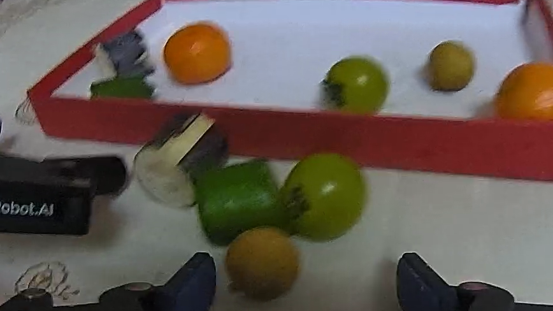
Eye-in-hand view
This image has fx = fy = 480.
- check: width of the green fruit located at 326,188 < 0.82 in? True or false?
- False
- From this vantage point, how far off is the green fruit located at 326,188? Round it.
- Looks like 18 cm.
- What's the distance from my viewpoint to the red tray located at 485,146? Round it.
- Estimated at 20 cm.
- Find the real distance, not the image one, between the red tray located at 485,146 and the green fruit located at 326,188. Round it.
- Roughly 8 cm in a straight line.
